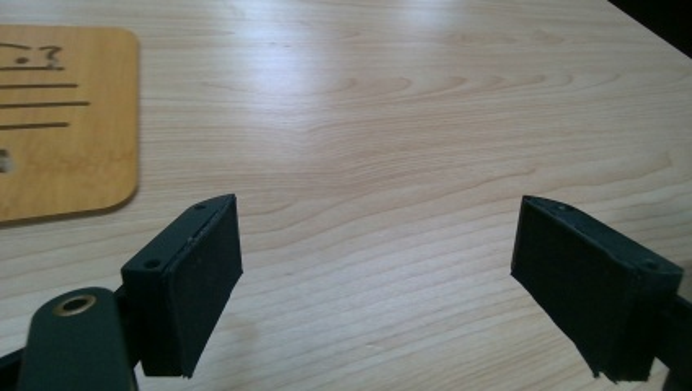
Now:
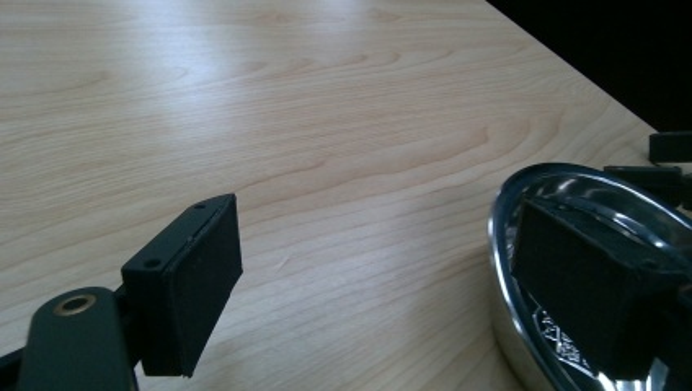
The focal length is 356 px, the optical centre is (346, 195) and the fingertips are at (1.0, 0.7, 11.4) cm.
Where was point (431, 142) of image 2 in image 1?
[620, 161]
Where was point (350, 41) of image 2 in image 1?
[526, 62]
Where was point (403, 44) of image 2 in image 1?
[574, 66]
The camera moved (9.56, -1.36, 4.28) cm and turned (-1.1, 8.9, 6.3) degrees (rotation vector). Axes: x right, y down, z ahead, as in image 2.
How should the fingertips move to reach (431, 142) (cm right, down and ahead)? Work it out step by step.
Match in image 1: (620, 161)
Lens distortion: small
Without the rotation = (620, 161) rotated by (1.1, -8.9, -6.3) degrees = (536, 133)
Parallax in x = 536 - 431 = 105 px
Pixels from centre = 536 - 346 = 190 px
Depth = (focal length * move right - pixels from centre * move ahead) / parallax = (356 * 9.56 - 190 * 4.28) / 105 = (3403.36 - 813.2) / 105 = 2590.16 / 105 = 24.7 cm
Right of the camera = (x - centre x) * depth / focal length = (431 - 346) * 24.7 / 356 = 5.9 cm
Down from the camera = (y - centre y) * depth / focal length = (142 - 195) * 24.7 / 356 = -3.7 cm
From the fingertips = (right, down, depth) - fingertips = (5.9, -3.7, 24.7) - (1.0, 0.7, 11.4) = (4.9, -4.4, 13.3) cm
Between the fingers? no
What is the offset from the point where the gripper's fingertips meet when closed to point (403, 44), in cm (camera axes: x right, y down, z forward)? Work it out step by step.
Match in image 1: (574, 66)
Lens distortion: small
Without the rotation = (574, 66) rotated by (1.1, -8.9, -6.3) degrees = (490, 49)
Parallax in x = 490 - 403 = 87 px
Pixels from centre = 490 - 346 = 144 px
Depth = (focal length * move right - pixels from centre * move ahead) / parallax = (356 * 9.56 - 144 * 4.28) / 87 = (3403.36 - 616.32) / 87 = 2787.04 / 87 = 32.0 cm
Right of the camera = (x - centre x) * depth / focal length = (403 - 346) * 32.0 / 356 = 5.1 cm
Down from the camera = (y - centre y) * depth / focal length = (44 - 195) * 32.0 / 356 = -13.6 cm
From the fingertips = (right, down, depth) - fingertips = (5.1, -13.6, 32.0) - (1.0, 0.7, 11.4) = (4.1, -14.3, 20.6) cm
Between the fingers? no
